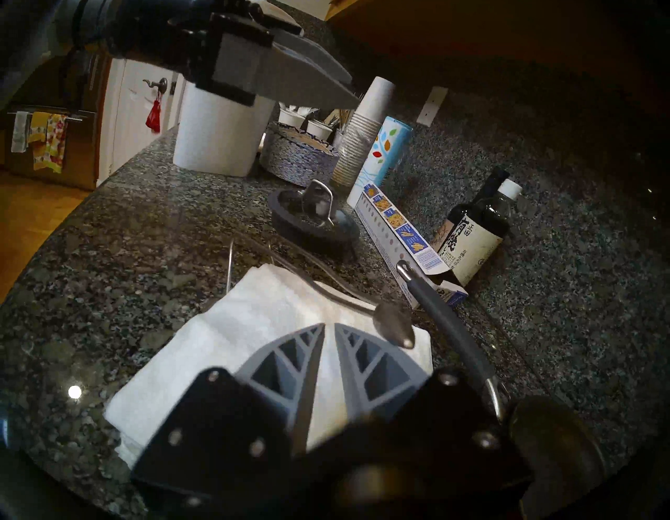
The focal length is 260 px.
**camera to the spot at (160, 124) distance pls
(in mm) A rough figure will do.**
about 1016 mm

**Does the spot at (265, 177) fall at a range of less than 300 mm from the camera? Yes or no?**
no

**Which one is deeper in the image, the spot at (365, 197) or the spot at (254, 299)?**
the spot at (365, 197)

**Identify whichever of the spot at (293, 100) and the spot at (521, 66) lies farther from the camera.**
the spot at (521, 66)

**Guess how far the spot at (251, 448) is from the lens. (in mm) A rough figure will do.**
about 52 mm

